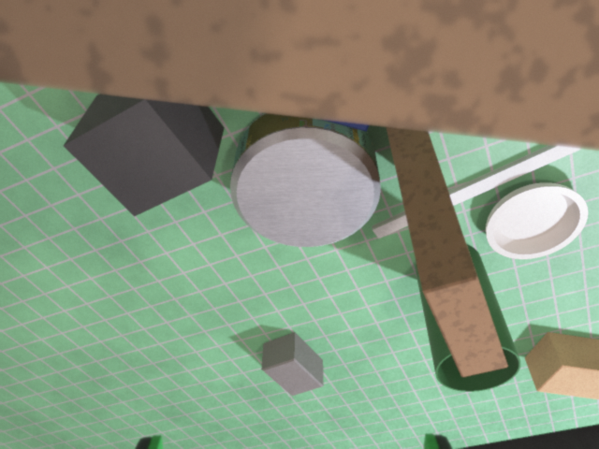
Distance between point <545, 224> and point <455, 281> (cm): 19.8
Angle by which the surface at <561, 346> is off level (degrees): 90
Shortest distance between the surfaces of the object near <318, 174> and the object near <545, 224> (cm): 8.0
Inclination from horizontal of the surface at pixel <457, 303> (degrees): 0
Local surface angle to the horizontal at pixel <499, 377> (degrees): 89
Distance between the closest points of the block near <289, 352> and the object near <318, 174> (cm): 12.7
